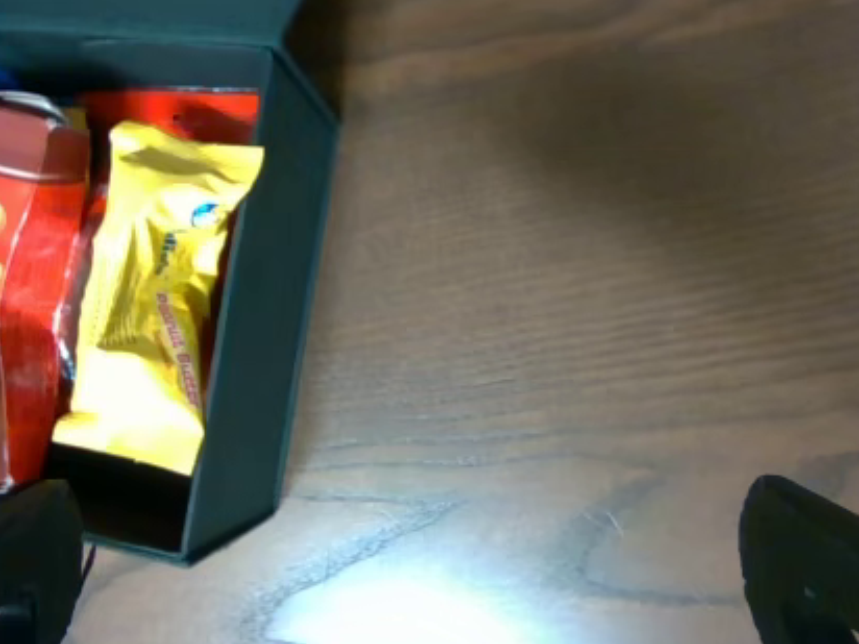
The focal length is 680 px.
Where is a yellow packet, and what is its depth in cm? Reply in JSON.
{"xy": [182, 182], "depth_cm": 23.2}
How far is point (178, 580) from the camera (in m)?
0.303
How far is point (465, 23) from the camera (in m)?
0.308
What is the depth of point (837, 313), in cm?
26.6
